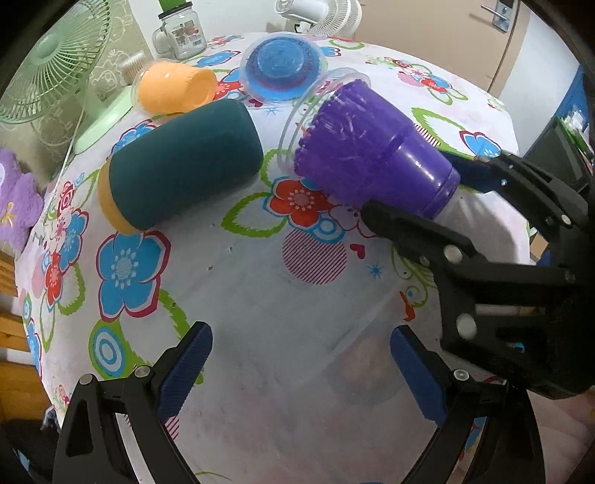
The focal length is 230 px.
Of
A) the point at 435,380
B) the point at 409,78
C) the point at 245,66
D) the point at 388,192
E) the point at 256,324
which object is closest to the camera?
the point at 435,380

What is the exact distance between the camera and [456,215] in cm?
13.4

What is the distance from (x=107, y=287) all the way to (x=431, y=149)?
23.5 cm

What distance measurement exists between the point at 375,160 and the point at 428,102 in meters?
0.201

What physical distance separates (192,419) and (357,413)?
0.097m

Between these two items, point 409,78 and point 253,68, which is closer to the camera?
point 253,68

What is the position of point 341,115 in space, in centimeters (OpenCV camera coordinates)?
(1.8, -6.3, 8.4)

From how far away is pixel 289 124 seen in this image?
0.563ft

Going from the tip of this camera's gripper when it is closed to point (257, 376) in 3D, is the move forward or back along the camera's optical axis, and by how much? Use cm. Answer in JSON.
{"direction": "back", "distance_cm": 1.9}

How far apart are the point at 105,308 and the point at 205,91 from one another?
228 mm

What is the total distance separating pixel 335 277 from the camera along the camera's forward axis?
0.416 feet

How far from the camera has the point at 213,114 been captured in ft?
0.365

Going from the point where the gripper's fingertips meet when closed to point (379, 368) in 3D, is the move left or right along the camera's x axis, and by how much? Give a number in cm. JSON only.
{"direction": "right", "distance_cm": 4.3}

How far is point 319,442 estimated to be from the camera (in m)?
0.096

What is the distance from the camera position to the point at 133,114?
22.8 centimetres

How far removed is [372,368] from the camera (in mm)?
109

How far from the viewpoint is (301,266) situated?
0.427 feet

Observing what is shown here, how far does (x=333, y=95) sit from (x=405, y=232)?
0.226 ft

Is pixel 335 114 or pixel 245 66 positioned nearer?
pixel 335 114

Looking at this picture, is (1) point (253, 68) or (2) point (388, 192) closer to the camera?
(2) point (388, 192)

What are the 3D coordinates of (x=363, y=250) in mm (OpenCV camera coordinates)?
(37, -5, 131)

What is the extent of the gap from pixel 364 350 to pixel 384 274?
44mm

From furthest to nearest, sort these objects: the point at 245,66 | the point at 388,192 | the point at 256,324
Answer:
the point at 245,66, the point at 256,324, the point at 388,192

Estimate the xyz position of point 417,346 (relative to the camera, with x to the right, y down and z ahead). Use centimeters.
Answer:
(5.3, 3.9, 8.7)

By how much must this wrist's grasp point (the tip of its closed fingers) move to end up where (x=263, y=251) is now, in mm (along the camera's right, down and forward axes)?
(-21, -40, 4)

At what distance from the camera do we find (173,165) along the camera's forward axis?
10.9 cm

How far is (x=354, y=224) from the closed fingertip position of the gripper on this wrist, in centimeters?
6.6
